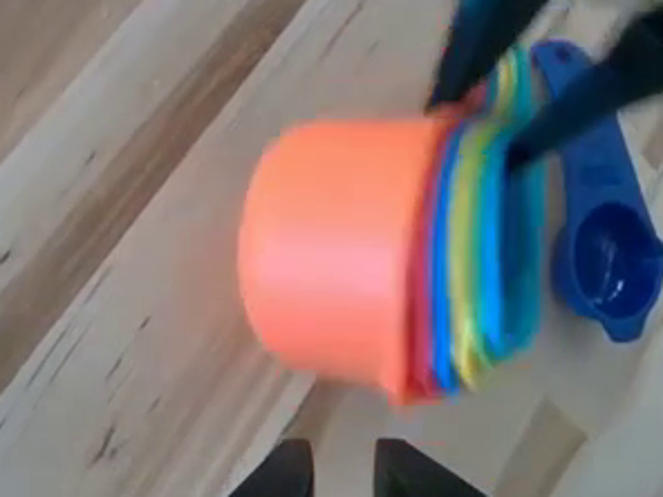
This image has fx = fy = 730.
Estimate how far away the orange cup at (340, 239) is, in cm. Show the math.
True size ≈ 7.3 cm
Edges: (327, 373), (353, 122)
Size in pixels = √((353 - 327)² + (373 - 122)²) = 252 px
Distance from the camera = focal length × true size / size in pixels = 730 × 7.3 / 252 = 21.1 cm
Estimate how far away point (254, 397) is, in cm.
26.5
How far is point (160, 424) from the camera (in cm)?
25.2
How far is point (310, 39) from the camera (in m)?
0.276
